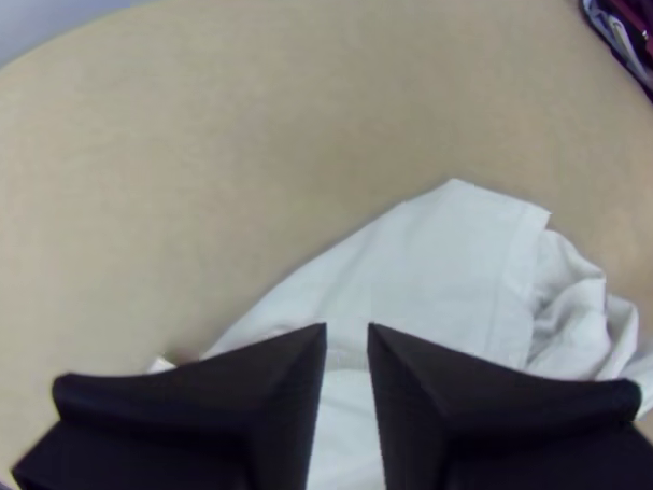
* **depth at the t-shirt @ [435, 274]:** 225 mm
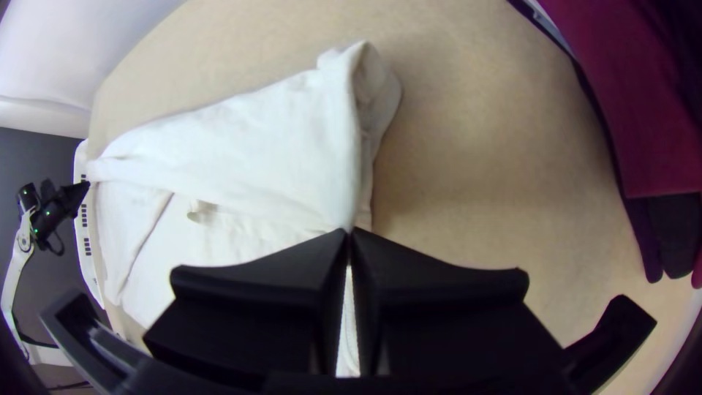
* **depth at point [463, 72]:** 131 mm
